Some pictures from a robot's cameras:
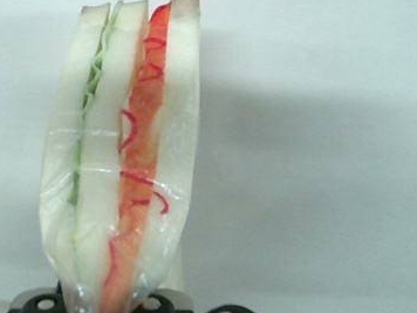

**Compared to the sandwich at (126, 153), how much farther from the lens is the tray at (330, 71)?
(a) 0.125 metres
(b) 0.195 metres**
a

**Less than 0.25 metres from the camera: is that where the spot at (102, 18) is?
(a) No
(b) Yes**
b

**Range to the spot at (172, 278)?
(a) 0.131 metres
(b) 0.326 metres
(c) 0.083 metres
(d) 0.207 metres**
a

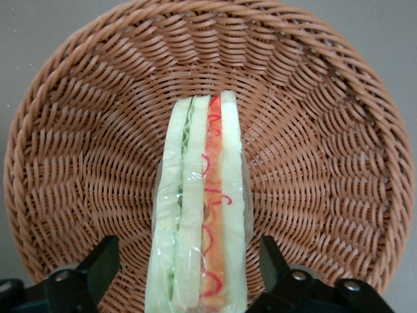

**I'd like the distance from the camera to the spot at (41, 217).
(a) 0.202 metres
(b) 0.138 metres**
a

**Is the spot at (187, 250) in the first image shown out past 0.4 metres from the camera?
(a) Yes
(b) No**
b

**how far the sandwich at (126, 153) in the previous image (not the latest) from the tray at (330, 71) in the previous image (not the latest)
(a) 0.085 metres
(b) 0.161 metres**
b

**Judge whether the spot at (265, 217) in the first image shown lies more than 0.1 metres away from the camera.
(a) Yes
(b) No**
a

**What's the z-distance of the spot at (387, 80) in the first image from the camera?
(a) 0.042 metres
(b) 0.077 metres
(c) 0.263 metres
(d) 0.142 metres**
c

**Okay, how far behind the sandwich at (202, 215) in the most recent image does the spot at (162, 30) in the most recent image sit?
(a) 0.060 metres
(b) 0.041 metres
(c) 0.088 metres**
b

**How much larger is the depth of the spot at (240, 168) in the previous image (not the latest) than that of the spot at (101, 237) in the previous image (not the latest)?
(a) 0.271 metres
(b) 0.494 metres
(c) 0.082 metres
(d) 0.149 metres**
d

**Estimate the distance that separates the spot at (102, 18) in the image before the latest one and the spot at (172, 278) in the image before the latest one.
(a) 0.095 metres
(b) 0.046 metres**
a

